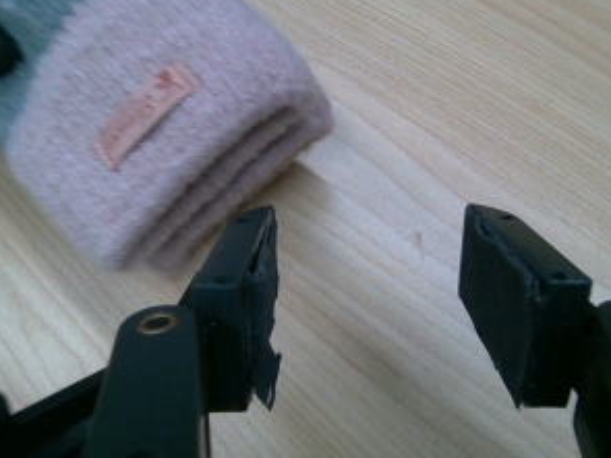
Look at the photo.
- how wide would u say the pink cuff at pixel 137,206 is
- 7.9 centimetres
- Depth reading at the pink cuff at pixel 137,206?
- 11.3 centimetres
